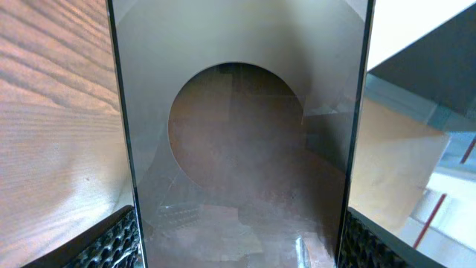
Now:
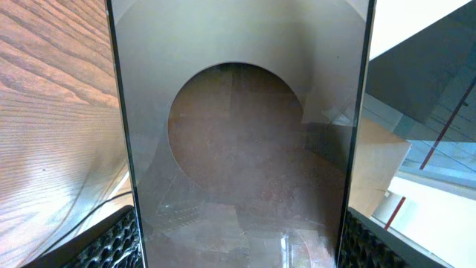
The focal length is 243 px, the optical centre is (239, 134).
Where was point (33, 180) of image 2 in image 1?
[78, 189]
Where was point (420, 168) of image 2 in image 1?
[461, 162]
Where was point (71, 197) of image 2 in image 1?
[111, 204]
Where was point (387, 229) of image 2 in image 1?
[427, 229]
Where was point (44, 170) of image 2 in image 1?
[87, 179]
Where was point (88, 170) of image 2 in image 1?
[125, 178]
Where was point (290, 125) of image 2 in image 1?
moved
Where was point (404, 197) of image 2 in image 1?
[444, 194]
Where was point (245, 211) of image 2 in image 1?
moved
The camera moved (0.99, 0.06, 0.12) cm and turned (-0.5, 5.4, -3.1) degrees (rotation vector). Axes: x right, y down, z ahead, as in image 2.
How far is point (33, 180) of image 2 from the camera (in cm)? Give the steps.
Same point in image 1: (78, 189)
Lens distortion: small
Corrected for the turn = (78, 189) rotated by (0.5, -5.4, 3.1) degrees = (40, 181)
Disparity in x = 40 - 33 = 7 px, too small to triangulate
Depth ~ 30.4 cm
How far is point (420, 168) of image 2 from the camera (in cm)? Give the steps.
Same point in image 1: (461, 162)
Lens distortion: small
Corrected for the turn = (461, 162) rotated by (0.5, -5.4, 3.1) degrees = (420, 168)
Disparity in x = 420 - 420 = 0 px, too small to triangulate
Depth ~ 263.0 cm
